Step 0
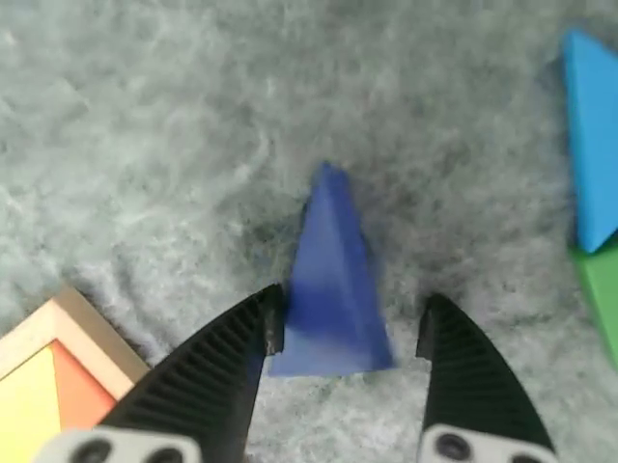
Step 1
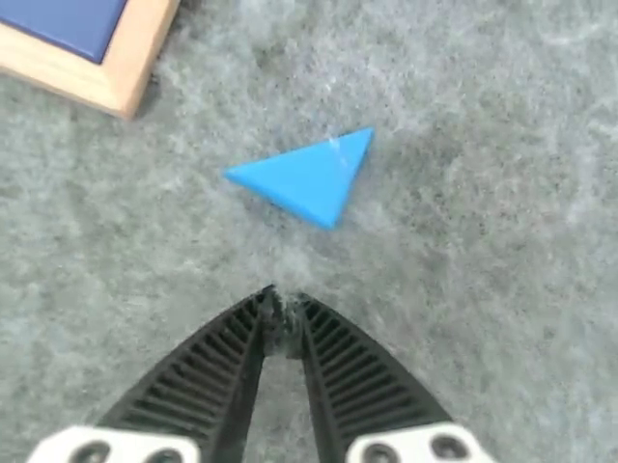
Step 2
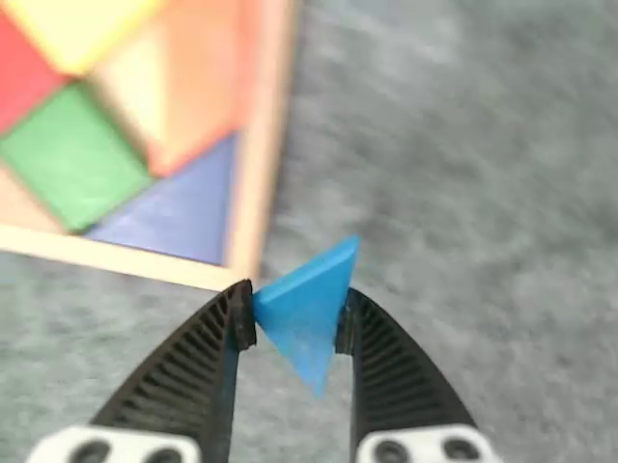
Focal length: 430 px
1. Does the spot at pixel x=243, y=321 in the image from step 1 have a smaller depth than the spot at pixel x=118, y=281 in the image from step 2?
yep
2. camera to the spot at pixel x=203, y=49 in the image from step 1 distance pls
0.128 meters
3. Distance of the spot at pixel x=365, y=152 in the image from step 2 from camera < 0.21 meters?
yep
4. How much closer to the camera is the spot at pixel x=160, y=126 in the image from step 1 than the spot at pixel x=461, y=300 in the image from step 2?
0.040 meters
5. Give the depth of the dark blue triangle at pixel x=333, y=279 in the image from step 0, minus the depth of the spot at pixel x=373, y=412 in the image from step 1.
0.025 meters
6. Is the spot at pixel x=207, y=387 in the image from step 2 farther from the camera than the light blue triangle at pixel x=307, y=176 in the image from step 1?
nope
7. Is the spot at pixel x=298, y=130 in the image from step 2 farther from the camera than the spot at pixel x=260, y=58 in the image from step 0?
yep
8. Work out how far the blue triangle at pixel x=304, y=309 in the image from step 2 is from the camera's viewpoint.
0.118 meters
